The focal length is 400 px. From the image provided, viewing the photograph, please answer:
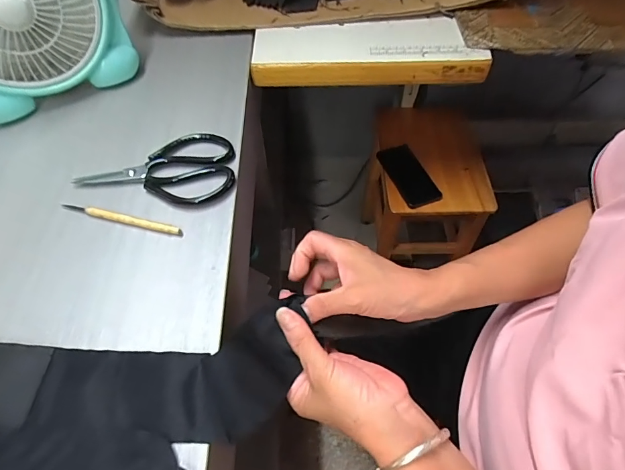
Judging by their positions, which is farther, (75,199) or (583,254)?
(75,199)

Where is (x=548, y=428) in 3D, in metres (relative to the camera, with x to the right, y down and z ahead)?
(0.169, 0.139, 0.290)

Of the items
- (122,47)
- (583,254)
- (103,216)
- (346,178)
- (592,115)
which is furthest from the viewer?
(346,178)

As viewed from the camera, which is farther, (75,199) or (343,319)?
(75,199)

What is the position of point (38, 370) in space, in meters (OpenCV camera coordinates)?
(-0.239, 0.118, 0.354)

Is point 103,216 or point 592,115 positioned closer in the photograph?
point 103,216

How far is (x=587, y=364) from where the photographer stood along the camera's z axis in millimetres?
259

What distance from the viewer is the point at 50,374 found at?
35.3 cm

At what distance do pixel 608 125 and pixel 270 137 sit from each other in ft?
3.163

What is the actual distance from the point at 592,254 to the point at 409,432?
179 mm

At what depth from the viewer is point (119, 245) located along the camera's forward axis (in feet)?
1.411

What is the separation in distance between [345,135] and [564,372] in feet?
3.812

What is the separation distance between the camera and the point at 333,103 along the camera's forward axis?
1222 millimetres

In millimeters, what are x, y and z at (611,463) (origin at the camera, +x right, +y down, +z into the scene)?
(172, 132, 234)

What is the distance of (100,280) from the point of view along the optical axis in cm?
40.8

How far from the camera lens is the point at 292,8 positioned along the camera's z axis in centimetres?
65.0

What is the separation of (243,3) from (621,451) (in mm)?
727

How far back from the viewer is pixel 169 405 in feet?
1.098

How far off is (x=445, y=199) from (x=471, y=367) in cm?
45.9

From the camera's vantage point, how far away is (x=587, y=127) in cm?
113.0

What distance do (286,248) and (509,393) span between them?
0.701 metres

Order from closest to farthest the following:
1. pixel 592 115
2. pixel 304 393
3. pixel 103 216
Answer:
pixel 304 393, pixel 103 216, pixel 592 115

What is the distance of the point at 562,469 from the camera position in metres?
0.283
